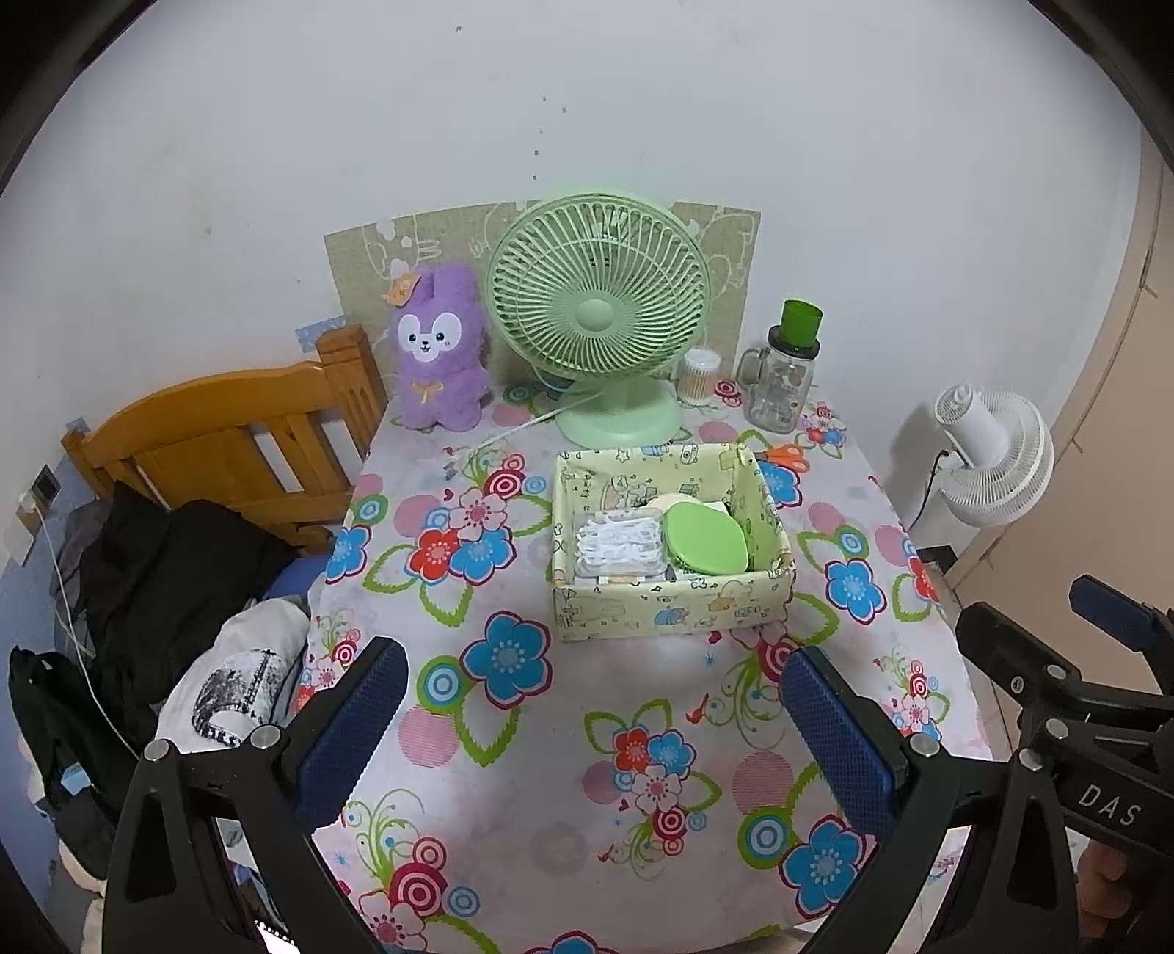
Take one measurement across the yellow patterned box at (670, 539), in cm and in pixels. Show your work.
True span ≈ 17.8 cm
Opposite edges: (664, 445), (677, 632)
Span in pixels = √((677 - 664)² + (632 - 445)²) = 187 px
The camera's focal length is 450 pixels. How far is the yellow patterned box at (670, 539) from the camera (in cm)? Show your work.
Depth = focal length × true span / span in pixels = 450 × 17.8 / 187 = 42.8 cm
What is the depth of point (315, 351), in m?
0.580
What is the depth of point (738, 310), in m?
0.608
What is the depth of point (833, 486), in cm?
53.8
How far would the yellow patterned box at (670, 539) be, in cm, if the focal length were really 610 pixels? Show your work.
Depth = focal length × true span / span in pixels = 610 × 17.8 / 187 = 58.1 cm
